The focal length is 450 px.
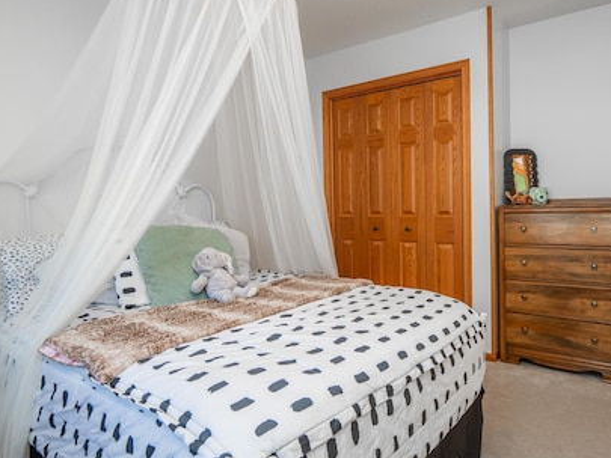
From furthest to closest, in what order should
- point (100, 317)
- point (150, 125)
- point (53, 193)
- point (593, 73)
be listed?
point (593, 73), point (53, 193), point (100, 317), point (150, 125)

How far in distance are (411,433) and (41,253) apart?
186 cm

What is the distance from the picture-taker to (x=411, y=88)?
366 centimetres

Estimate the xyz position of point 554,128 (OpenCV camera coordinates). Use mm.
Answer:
(1977, -799, 3394)

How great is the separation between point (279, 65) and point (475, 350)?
158cm

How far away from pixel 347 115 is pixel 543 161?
173cm

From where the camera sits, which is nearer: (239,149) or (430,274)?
(239,149)

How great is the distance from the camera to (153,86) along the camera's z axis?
5.42 ft

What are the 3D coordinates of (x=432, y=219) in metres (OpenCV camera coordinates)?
(1.05, -0.09, 3.62)

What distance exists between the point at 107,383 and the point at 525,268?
276 cm

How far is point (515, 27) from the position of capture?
11.5ft

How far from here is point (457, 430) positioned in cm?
186

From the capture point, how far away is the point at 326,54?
421cm

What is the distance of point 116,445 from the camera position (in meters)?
1.33

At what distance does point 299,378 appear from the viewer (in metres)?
1.26

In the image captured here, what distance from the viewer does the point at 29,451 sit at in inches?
68.9

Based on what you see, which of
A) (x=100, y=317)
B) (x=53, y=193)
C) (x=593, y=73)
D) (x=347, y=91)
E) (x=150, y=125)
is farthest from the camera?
(x=347, y=91)

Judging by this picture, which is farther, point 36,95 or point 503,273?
point 503,273

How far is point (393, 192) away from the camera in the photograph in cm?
384

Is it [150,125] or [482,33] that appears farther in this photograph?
[482,33]

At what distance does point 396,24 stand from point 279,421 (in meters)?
3.26

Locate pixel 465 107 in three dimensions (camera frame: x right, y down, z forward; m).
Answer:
(1.23, -0.94, 3.32)

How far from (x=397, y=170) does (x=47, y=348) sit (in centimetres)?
289
